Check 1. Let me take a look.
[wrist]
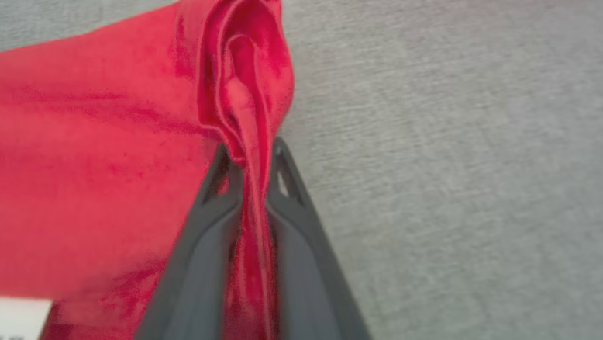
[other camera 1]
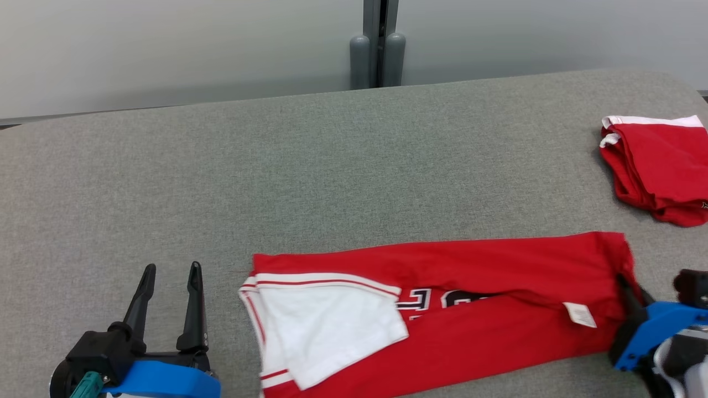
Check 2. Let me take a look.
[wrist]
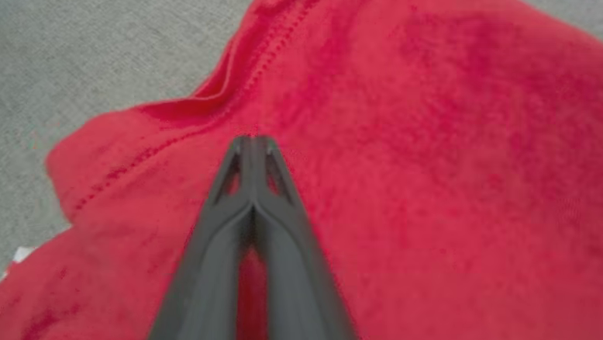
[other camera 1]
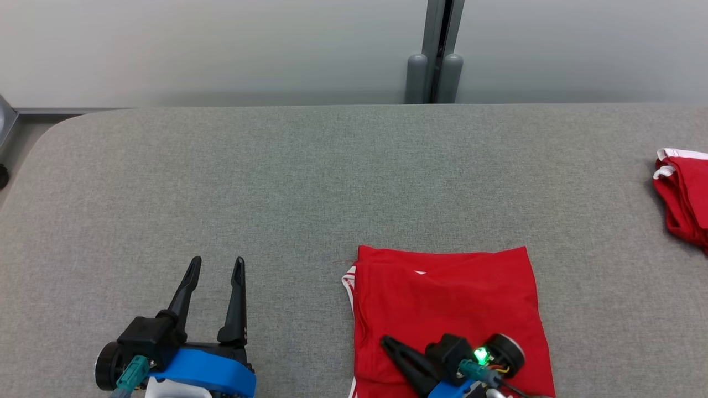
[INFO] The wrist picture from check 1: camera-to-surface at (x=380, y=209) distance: 127 millimetres
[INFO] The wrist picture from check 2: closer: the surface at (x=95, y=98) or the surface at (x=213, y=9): the surface at (x=95, y=98)
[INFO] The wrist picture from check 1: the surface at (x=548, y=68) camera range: 154 millimetres
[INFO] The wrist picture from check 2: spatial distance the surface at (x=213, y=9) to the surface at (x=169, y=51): 29 millimetres
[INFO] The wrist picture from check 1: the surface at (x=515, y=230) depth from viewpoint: 127 millimetres
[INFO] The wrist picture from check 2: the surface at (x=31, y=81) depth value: 130 millimetres
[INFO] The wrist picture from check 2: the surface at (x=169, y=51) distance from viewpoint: 140 millimetres
